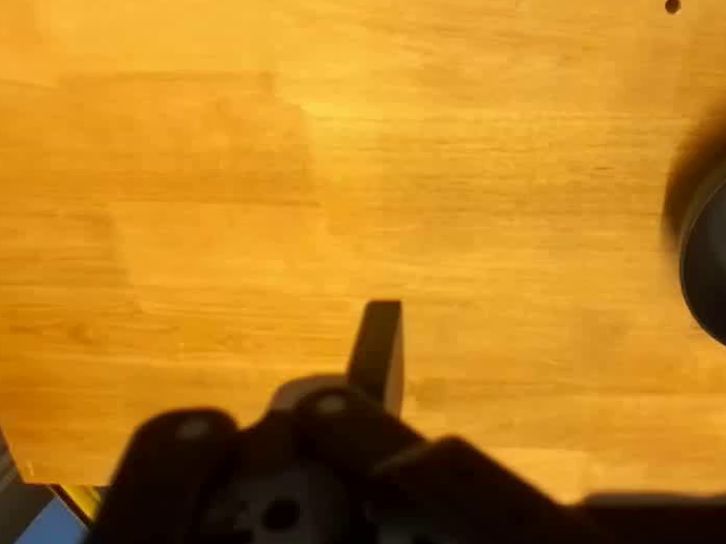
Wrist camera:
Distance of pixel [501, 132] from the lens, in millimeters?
approx. 482 millimeters
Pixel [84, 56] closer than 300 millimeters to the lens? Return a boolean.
false
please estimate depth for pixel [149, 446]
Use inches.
approx. 4.3 inches
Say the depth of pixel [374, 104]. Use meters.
approx. 0.486 meters
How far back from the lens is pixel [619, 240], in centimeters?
approx. 51.4 centimeters
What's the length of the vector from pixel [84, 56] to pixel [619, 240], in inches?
approx. 14.5 inches
